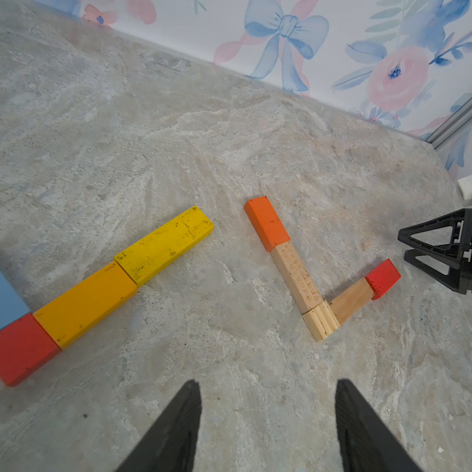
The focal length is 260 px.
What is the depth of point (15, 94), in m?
0.26
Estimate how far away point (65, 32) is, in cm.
31.6
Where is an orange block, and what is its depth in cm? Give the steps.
Position in the image: (273, 235)
Edge pixels: (253, 198), (278, 244)
Size in pixels = √((278 − 253)² + (244 − 198)²) = 52 px
Physical size ≈ 5.9 cm
Distance from the camera = focal length × physical size ÷ size in pixels = 260 × 5.9 ÷ 52 = 29.5 cm
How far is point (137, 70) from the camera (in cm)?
34.0
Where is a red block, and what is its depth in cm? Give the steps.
Position in the image: (19, 348)
Edge pixels: (2, 329), (35, 370)
Size in pixels = √((35 − 2)² + (370 − 329)²) = 53 px
Physical size ≈ 3.2 cm
Distance from the camera = focal length × physical size ÷ size in pixels = 260 × 3.2 ÷ 53 = 15.7 cm
